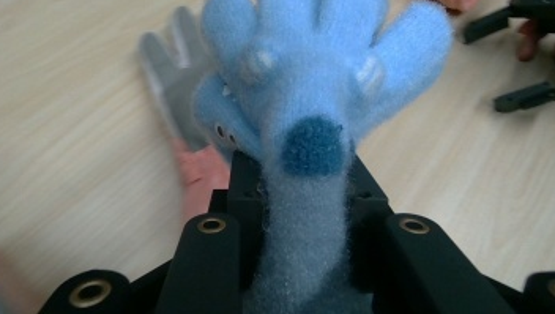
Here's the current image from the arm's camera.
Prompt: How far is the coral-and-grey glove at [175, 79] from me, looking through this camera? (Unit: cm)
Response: 25 cm

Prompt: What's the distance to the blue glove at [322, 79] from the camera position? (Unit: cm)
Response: 9 cm

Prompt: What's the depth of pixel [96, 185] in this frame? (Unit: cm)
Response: 24 cm

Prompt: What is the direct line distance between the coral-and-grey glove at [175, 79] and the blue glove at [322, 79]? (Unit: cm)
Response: 19 cm

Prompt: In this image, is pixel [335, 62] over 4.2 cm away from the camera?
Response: Yes

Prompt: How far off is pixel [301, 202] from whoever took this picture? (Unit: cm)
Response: 8 cm

